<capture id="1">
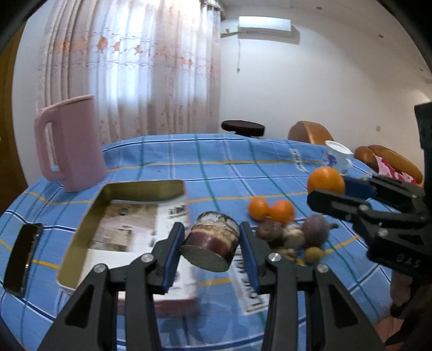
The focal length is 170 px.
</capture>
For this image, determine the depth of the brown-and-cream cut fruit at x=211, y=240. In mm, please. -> It's 93 mm away.
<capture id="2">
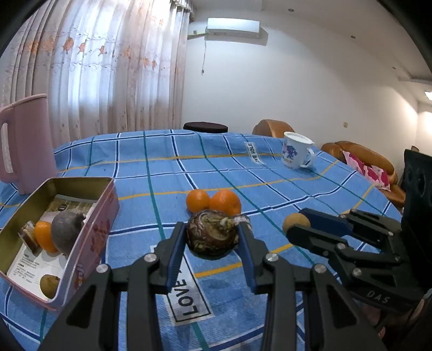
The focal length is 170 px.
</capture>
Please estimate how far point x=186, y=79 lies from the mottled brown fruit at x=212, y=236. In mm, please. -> That's roughly 2714 mm.
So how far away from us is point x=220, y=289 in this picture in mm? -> Around 135 mm.
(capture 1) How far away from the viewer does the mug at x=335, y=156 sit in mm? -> Estimated at 401 mm.
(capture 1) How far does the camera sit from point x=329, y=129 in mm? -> It's roughly 2018 mm from the lens.
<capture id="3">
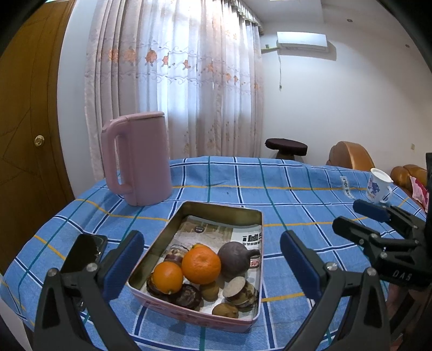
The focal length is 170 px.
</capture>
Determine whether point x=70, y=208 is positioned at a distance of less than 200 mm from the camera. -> No
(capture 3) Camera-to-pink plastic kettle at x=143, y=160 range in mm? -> Depth: 341 mm.
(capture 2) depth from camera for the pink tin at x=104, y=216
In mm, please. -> Somewhere near 170 mm.
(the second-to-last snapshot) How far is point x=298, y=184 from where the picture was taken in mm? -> Depth: 362 mm.
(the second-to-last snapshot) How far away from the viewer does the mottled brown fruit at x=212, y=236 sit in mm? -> The camera is 104 mm from the mottled brown fruit at x=212, y=236.
